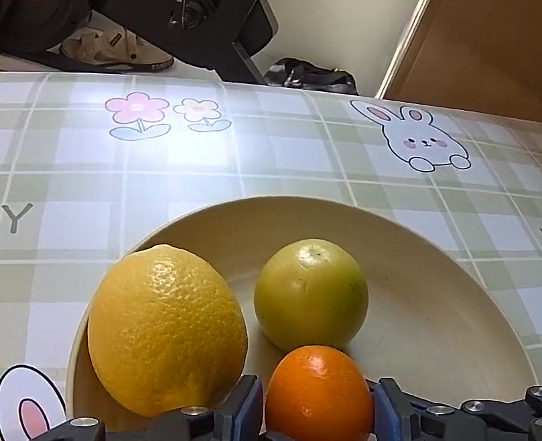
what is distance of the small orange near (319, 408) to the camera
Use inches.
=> 5.3 in.
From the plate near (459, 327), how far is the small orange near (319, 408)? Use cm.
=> 11.2 cm.
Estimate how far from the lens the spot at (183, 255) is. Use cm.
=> 16.4 cm.
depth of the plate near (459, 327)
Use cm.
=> 21.8 cm.
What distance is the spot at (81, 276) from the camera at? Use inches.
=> 8.3 in.
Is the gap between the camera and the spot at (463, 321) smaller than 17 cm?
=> No.
